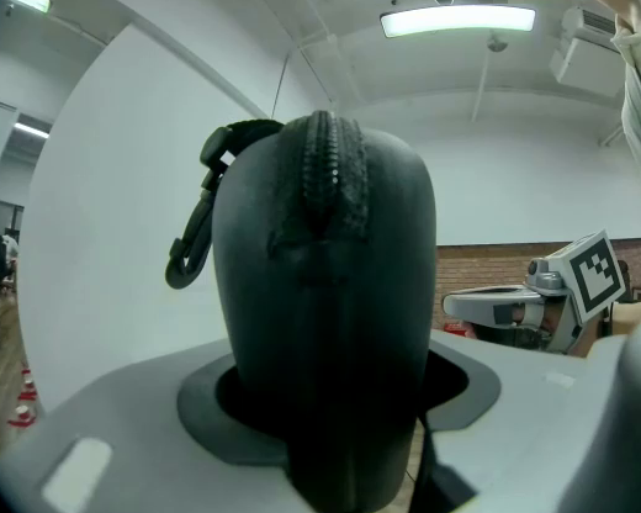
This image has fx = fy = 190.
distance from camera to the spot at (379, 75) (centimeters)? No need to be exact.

136

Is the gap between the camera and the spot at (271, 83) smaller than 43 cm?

Nope.

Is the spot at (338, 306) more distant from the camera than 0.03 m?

Yep.

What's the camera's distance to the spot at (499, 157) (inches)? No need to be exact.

54

